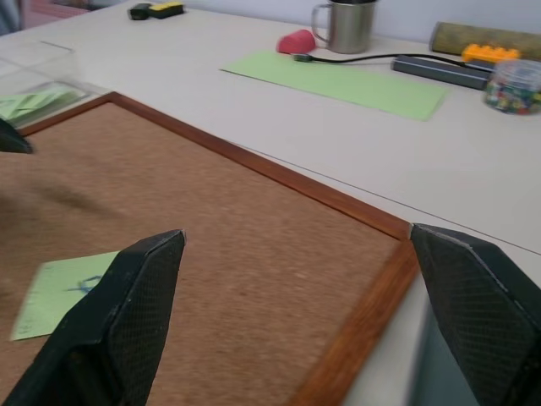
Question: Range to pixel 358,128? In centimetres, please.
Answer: about 34.2 centimetres

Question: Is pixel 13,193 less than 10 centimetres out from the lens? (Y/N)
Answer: N

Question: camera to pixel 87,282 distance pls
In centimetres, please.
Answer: about 20.2 centimetres

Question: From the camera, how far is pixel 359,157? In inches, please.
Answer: about 11.9 inches

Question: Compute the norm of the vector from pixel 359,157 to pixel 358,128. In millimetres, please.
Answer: about 55 millimetres

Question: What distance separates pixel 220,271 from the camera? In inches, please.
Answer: about 8.1 inches

